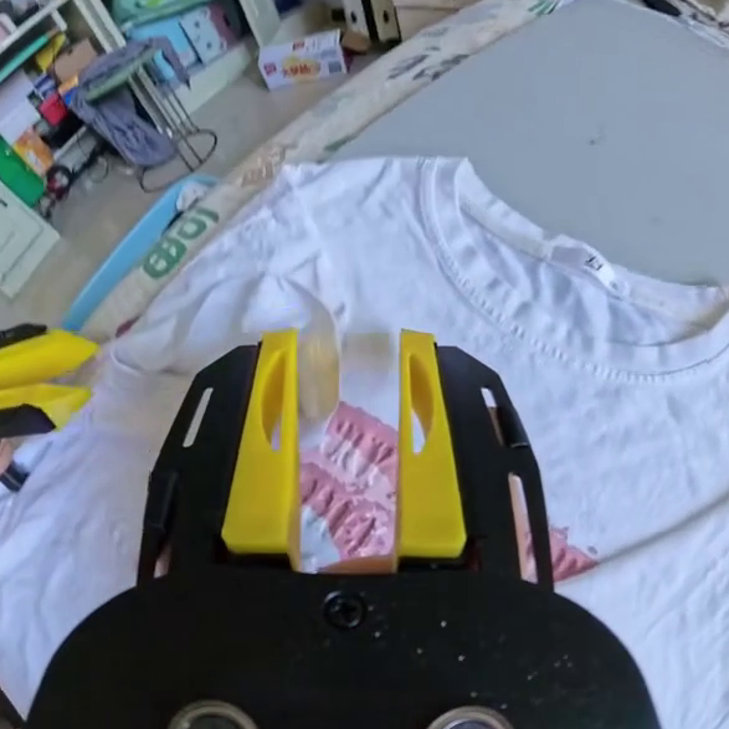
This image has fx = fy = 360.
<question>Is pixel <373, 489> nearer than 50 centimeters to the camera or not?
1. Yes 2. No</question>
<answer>1</answer>
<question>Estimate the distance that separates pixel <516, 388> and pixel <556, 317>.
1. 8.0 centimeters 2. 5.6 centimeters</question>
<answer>1</answer>
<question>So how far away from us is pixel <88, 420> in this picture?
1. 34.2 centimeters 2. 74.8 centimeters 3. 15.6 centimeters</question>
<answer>1</answer>
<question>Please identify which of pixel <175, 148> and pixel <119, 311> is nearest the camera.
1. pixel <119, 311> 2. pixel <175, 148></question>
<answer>1</answer>
